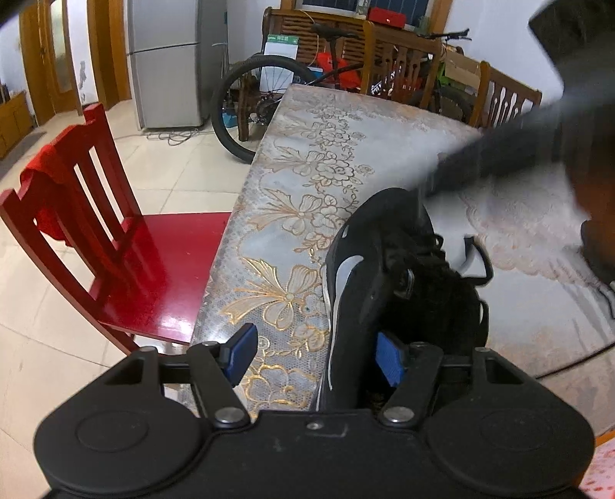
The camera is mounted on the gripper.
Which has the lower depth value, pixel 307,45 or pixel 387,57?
Pixel 387,57
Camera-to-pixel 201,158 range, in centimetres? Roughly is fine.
162 centimetres
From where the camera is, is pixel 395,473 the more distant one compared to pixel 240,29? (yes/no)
No
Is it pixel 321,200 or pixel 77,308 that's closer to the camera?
Pixel 321,200
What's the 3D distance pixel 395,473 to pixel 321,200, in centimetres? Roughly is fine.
34 centimetres
